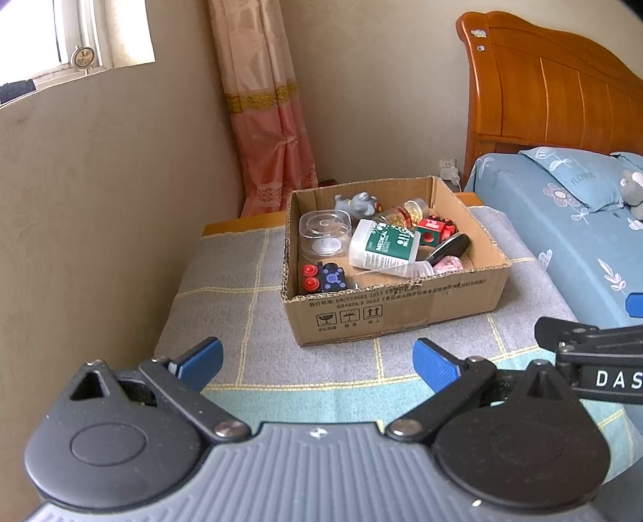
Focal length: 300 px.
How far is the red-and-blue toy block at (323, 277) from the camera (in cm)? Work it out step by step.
Actual size ≈ 4.8 cm
Edges: (304, 279), (345, 275)
Size in the image = √((345 - 304)² + (279 - 275)²) = 41 px
Distance from the camera = focal length × actual size / size in the image = 300 × 4.8 / 41 = 35.1 cm
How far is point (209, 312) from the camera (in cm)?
38.5
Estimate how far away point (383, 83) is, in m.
1.011
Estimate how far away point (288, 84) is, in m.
0.783
